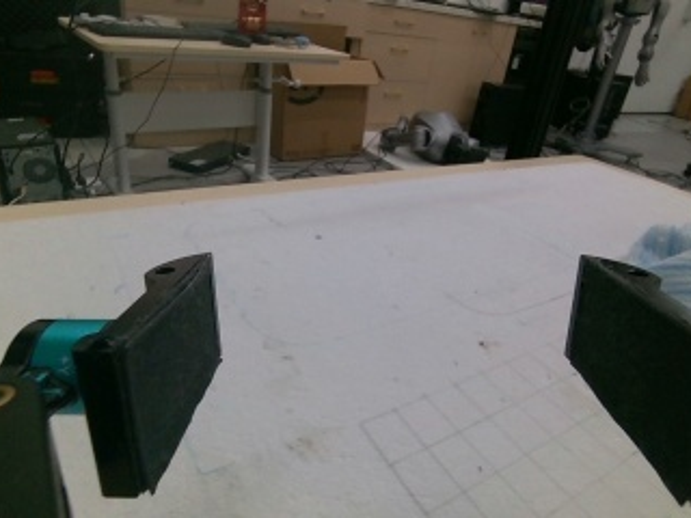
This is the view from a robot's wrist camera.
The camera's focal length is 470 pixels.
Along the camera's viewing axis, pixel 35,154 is 52.2 in out.
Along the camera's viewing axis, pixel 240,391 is 8.5 in out.
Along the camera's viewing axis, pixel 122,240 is 12.9 in out.
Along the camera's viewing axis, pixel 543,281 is 13.8 in out.
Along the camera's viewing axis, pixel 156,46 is 52.4 in out.
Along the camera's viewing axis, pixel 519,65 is 125.1 in out.
